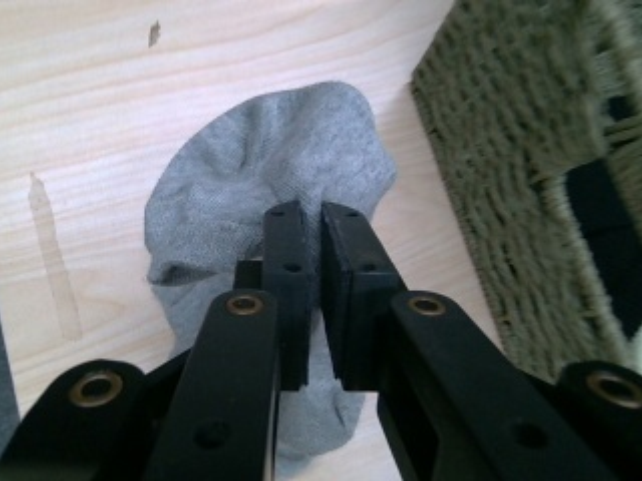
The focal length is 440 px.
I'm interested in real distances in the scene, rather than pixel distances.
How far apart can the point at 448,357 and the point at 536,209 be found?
14.4cm

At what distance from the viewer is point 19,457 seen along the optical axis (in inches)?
1.84

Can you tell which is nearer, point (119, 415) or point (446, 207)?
point (119, 415)

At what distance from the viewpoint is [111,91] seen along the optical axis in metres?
0.23

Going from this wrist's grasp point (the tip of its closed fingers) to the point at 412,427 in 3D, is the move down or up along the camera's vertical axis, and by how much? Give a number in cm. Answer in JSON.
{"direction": "down", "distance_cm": 2.9}

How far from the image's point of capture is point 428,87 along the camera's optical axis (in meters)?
0.24

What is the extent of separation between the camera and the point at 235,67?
0.795 feet

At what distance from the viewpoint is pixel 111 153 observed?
8.74 inches

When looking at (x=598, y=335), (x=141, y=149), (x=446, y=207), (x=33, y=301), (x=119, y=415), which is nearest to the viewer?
(x=119, y=415)

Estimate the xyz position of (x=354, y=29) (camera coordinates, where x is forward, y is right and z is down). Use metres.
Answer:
(0.258, 0.019, -0.125)

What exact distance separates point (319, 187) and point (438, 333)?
7.1 cm

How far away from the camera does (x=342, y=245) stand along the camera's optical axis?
95mm

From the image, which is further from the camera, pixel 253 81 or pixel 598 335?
pixel 253 81

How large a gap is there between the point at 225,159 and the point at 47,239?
0.392ft

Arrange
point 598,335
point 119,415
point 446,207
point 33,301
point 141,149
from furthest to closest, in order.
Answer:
point 446,207
point 141,149
point 33,301
point 598,335
point 119,415

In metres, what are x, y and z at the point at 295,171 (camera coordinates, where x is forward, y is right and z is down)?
(0.130, -0.008, -0.021)

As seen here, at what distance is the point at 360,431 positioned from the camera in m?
0.22

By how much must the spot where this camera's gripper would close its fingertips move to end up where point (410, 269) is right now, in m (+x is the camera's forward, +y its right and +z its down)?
(0.125, 0.047, 0.013)

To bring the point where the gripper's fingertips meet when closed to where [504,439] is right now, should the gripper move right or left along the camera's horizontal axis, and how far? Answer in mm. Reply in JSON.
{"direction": "right", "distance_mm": 21}

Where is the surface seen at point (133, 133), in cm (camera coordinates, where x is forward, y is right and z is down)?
(22.6, -10.1, -5.8)

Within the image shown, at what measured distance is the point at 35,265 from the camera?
0.674ft

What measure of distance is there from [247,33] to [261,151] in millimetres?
135

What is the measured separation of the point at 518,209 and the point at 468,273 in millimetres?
54

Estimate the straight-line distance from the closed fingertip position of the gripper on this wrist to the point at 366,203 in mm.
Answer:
42

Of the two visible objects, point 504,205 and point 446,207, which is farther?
point 446,207

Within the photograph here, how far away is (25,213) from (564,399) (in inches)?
9.38

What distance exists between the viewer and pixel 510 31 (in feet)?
0.56
